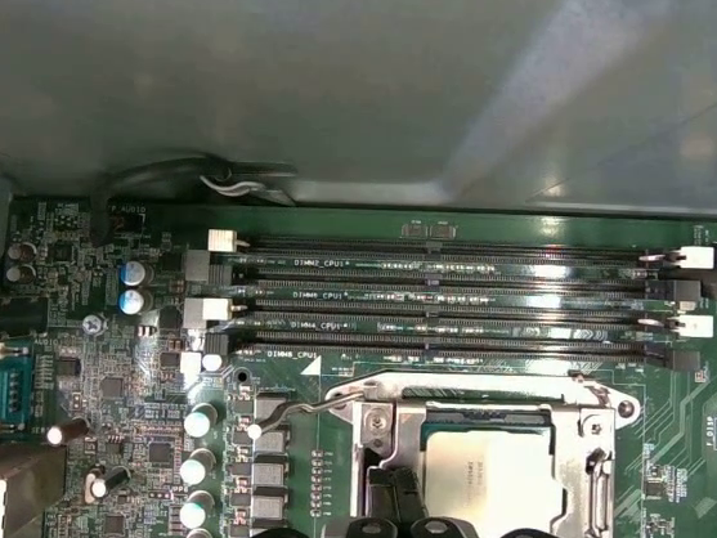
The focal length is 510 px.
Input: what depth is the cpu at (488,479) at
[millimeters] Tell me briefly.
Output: Looks like 159 millimetres.
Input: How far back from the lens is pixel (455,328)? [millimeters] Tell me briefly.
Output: The camera is 166 millimetres from pixel (455,328).
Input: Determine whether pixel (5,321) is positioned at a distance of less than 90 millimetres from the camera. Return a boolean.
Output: false
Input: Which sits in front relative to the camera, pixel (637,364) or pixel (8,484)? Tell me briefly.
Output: Pixel (8,484) is nearer the lens.
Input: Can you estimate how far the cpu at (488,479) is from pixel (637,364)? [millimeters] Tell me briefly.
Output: Approximately 63 millimetres.
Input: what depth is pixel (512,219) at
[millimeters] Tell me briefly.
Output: Roughly 168 millimetres.
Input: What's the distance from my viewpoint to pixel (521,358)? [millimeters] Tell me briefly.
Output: 166 millimetres, roughly.
